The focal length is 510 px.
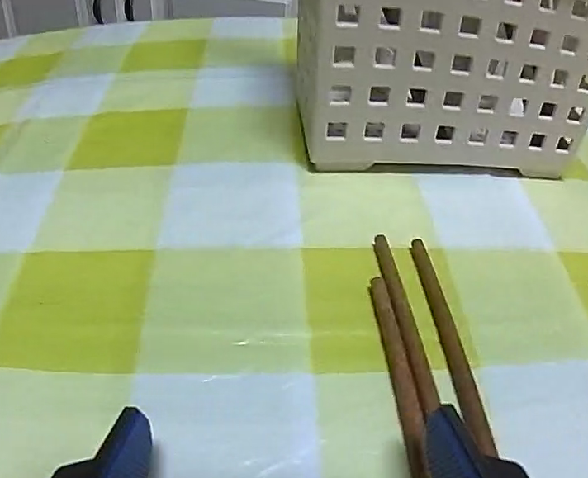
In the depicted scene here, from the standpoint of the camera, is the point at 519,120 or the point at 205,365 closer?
the point at 205,365

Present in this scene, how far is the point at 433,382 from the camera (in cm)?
15.3

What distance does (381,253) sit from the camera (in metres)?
0.20

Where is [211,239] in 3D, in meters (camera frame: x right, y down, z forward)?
(-0.033, 0.000, 0.202)

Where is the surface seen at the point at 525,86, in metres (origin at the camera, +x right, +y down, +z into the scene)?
(0.105, -0.071, 0.209)

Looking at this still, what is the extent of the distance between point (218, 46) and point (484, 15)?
0.22 m

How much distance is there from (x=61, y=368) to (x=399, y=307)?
0.387ft

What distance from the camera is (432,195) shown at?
9.08 inches

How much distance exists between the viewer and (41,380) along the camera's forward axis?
150mm

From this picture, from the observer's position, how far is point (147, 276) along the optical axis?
186 mm

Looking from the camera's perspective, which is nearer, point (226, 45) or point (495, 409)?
point (495, 409)

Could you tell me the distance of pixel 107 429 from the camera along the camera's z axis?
138 mm

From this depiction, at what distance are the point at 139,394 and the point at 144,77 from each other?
0.770 ft

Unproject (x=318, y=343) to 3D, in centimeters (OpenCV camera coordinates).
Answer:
(0.8, 3.4, 16.7)

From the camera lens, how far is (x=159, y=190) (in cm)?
22.5

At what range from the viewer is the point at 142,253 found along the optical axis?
19.5cm

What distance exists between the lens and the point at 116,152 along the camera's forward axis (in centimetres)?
24.8

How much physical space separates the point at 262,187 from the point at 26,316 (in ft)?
0.38

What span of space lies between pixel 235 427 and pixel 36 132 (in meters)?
0.22

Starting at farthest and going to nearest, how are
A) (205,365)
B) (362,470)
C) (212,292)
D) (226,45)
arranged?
(226,45)
(212,292)
(205,365)
(362,470)

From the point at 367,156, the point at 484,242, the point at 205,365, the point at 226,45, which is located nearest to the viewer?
the point at 205,365

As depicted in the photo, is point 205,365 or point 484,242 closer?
point 205,365

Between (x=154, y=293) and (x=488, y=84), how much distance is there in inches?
6.48
